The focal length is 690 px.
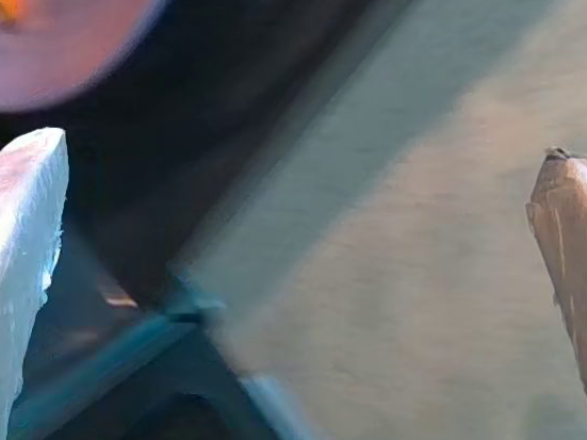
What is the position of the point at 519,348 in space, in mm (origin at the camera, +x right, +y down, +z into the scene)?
(74, 43, 235)

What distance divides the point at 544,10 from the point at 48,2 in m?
0.14

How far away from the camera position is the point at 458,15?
200 millimetres

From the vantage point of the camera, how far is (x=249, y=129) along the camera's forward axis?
19.2 centimetres

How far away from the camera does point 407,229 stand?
0.24 meters

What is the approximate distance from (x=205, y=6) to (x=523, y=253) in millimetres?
123

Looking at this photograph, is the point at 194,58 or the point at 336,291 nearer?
the point at 194,58

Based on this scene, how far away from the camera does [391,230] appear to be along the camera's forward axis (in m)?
0.24

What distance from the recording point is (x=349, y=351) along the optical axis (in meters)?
0.27

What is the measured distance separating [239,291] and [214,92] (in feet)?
0.39

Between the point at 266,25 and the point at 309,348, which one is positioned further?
the point at 309,348

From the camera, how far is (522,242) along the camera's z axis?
0.22m

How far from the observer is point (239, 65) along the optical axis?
18.1 centimetres

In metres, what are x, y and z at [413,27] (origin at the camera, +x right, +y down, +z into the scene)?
(0.036, -0.058, 0.207)

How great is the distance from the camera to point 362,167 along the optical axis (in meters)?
0.23

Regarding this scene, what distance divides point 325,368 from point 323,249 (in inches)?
2.13

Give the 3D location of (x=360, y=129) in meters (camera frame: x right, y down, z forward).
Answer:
(0.022, -0.030, 0.230)

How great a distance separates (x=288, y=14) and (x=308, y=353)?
0.510ft

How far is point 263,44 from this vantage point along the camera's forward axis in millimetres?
174

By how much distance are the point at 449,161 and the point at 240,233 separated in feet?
0.30
